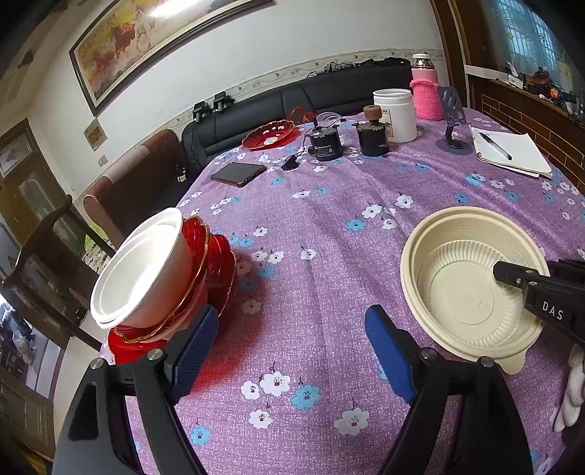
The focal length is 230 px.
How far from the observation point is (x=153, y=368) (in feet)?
0.199

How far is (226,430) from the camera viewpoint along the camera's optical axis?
138mm

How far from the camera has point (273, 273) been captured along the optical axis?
0.832ft

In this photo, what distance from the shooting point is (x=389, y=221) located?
24.8 cm

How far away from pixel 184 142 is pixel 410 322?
173.2cm

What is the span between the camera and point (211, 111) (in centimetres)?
138.2

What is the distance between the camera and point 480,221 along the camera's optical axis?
160 millimetres

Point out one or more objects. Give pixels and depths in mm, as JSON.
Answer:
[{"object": "white bowl", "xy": [146, 270], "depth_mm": 228}]

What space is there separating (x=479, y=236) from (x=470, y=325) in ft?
0.294

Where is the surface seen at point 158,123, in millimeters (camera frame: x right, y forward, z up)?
(-1140, 1469, 1061)

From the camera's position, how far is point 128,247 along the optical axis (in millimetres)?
226

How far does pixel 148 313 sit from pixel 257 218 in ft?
0.724

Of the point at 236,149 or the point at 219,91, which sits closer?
the point at 236,149

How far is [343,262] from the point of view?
230mm

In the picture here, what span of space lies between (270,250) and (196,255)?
107 mm

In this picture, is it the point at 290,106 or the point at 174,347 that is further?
the point at 290,106

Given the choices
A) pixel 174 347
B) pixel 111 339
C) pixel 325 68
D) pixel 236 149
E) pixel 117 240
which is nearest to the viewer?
pixel 174 347

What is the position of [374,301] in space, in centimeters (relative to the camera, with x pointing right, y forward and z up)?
(7.5, 19.0, -4.9)
